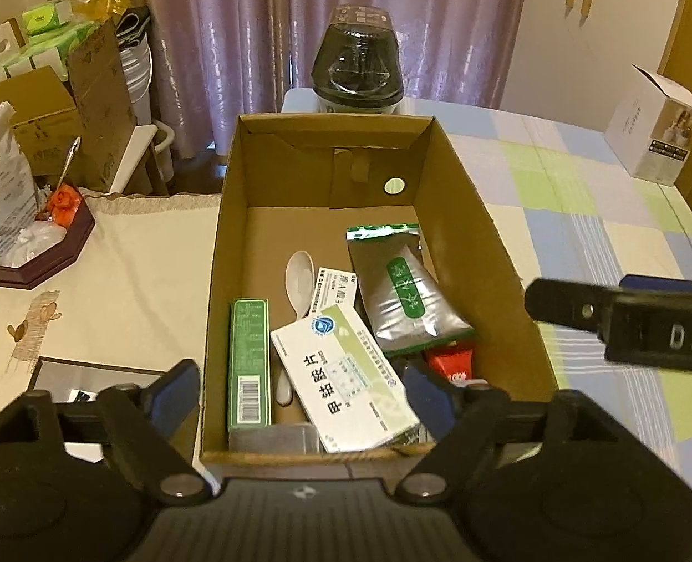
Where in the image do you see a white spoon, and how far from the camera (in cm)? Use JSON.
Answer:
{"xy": [299, 282], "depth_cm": 41.3}

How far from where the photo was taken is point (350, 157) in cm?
44.0

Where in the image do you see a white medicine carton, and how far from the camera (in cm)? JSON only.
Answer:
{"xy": [345, 379], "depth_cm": 30.5}

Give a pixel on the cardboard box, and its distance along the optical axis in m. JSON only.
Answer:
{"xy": [473, 224], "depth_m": 0.349}

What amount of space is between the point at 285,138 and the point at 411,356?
0.253m

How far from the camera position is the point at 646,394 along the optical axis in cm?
36.7

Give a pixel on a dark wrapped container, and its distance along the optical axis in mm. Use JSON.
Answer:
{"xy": [359, 66], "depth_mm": 483}

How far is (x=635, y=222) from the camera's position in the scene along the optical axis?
1.807 ft

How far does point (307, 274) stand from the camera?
0.415m

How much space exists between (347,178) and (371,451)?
335 mm

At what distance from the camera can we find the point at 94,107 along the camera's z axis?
862 millimetres

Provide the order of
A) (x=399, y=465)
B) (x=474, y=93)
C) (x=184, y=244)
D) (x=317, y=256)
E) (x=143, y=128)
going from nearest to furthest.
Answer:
1. (x=399, y=465)
2. (x=317, y=256)
3. (x=184, y=244)
4. (x=143, y=128)
5. (x=474, y=93)

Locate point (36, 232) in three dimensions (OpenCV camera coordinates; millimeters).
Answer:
(-672, -102, 715)

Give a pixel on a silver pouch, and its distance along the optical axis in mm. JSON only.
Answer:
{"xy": [406, 296], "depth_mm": 352}

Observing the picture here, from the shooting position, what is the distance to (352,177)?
1.520ft

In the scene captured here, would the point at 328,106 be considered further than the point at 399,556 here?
Yes

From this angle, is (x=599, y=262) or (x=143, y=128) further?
(x=143, y=128)

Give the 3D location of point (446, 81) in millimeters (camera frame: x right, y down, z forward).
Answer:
(424, -803, 1509)

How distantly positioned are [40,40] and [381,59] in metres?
0.989

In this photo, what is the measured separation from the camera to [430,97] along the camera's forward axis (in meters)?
1.565

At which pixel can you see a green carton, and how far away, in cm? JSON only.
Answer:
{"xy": [249, 363], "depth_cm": 30.4}

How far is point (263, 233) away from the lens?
1.521 feet

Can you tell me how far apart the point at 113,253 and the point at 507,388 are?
802 millimetres
